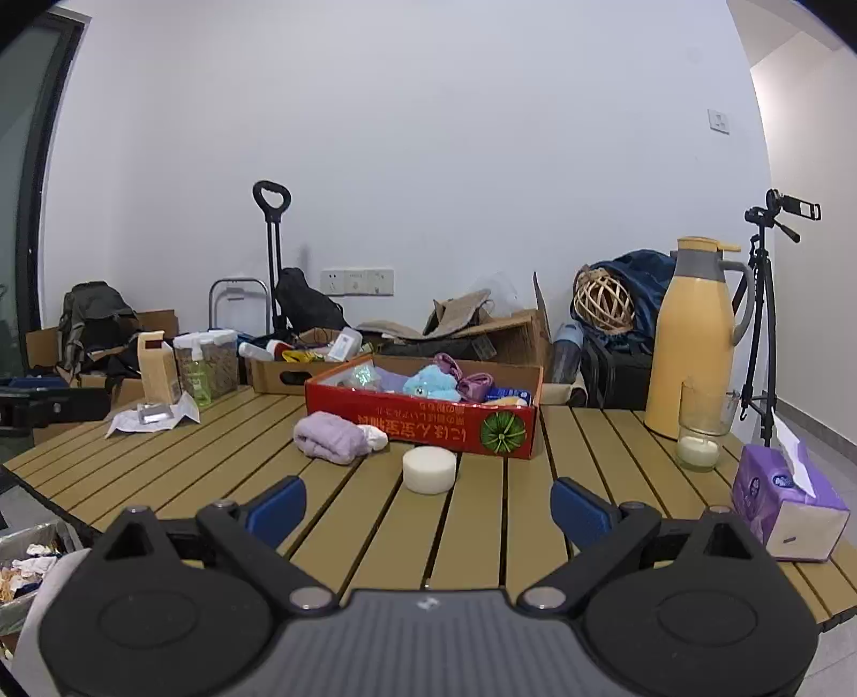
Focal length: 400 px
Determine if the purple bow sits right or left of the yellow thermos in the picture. left
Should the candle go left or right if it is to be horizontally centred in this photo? left
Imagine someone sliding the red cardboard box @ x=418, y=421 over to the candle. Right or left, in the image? right
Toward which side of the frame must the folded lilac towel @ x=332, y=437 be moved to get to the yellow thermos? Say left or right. right
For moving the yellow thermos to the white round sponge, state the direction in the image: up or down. down
